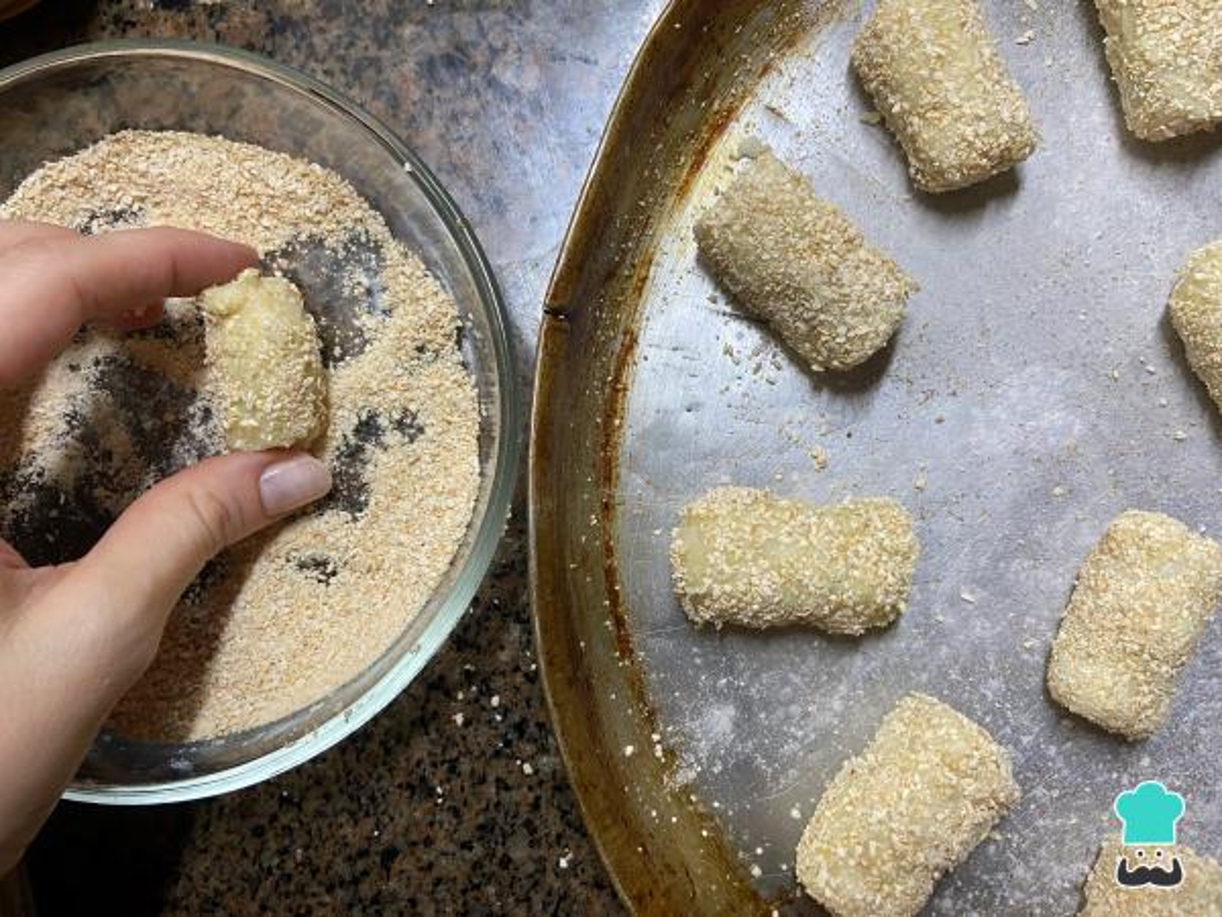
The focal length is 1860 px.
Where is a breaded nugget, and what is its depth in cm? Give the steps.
Pixel: (793, 561)
Opposite edges: (671, 555), (915, 565)
Size in the image = √((915 − 671)² + (565 − 555)²) = 244 px
Actual size ≈ 5.4 cm
Distance = focal length × actual size / size in the image = 1860 × 5.4 / 244 = 41.2 cm
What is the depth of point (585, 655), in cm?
41.8
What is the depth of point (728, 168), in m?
0.424
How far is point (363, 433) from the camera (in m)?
0.420
